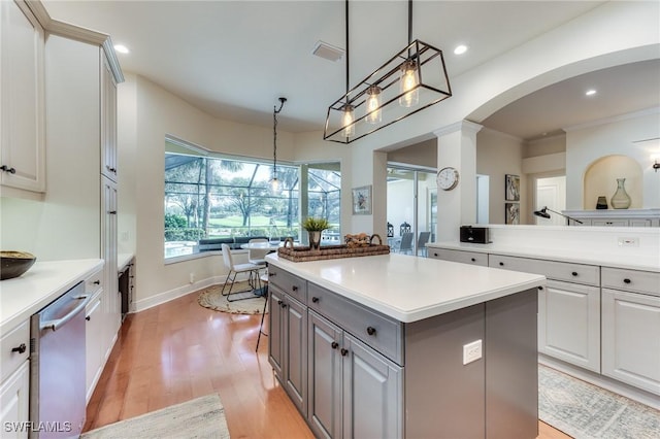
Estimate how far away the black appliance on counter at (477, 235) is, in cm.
334.0
